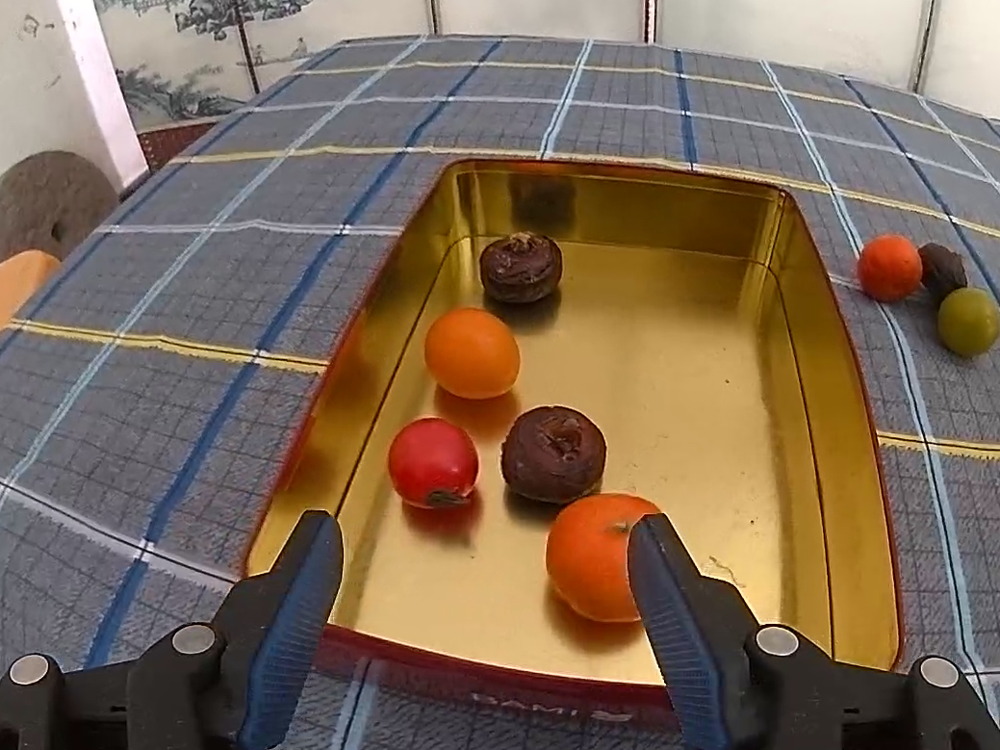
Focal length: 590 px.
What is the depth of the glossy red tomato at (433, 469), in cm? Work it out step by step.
True size ≈ 3.0 cm
Endpoints: (433, 417), (433, 507)
Size in the image = 507 - 417 = 90 px
Depth = focal length × true size / size in the image = 590 × 3.0 / 90 = 19.7 cm
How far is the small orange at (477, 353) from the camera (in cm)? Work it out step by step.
True size ≈ 3.6 cm
Endpoints: (423, 353), (519, 353)
Size in the image = 519 - 423 = 96 px
Depth = focal length × true size / size in the image = 590 × 3.6 / 96 = 22.1 cm
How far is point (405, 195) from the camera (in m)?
0.363
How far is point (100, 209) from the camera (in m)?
1.378
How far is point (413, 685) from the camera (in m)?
0.163
